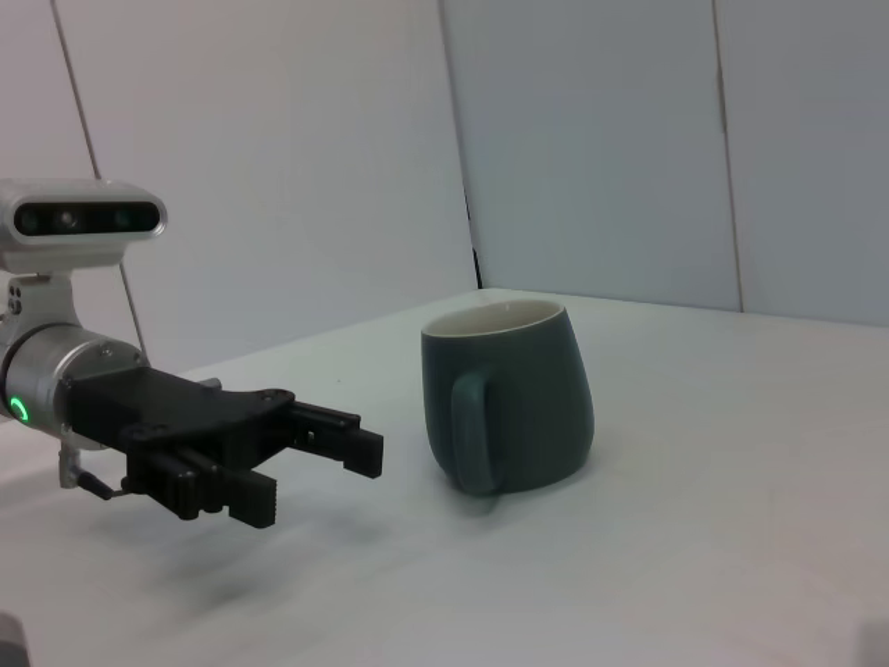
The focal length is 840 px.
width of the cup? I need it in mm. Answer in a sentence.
The real width of the cup is roughly 91 mm.
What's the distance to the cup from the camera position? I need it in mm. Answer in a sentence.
The camera sees the cup at a depth of 438 mm.
